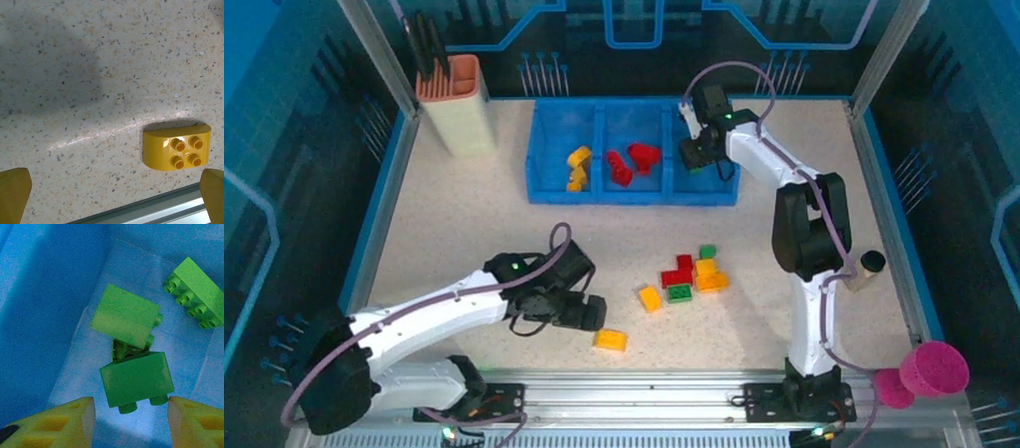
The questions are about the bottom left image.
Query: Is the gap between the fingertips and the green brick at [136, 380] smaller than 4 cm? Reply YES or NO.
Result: YES.
